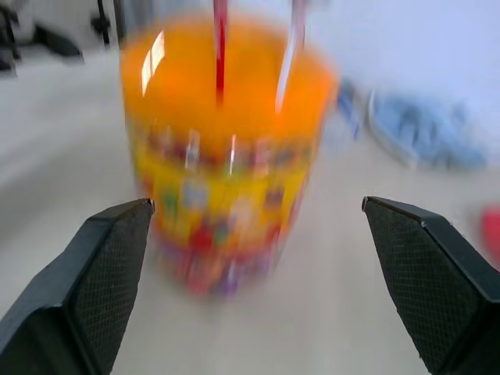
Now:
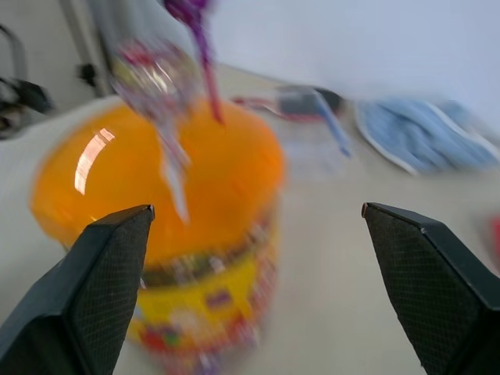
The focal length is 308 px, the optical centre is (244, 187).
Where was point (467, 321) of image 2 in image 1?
on the gripper
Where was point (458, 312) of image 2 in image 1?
on the gripper
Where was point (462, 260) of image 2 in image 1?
on the gripper
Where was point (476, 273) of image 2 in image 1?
on the gripper
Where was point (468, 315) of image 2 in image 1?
on the gripper
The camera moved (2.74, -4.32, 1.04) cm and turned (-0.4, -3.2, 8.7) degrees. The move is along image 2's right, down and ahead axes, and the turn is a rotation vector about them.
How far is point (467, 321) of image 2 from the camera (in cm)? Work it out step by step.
In image 1: it moves with the camera, so can't triangulate
Estimated depth ~ 5.8 cm
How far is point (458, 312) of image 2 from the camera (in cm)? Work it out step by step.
In image 1: it moves with the camera, so can't triangulate
Estimated depth ~ 6.0 cm
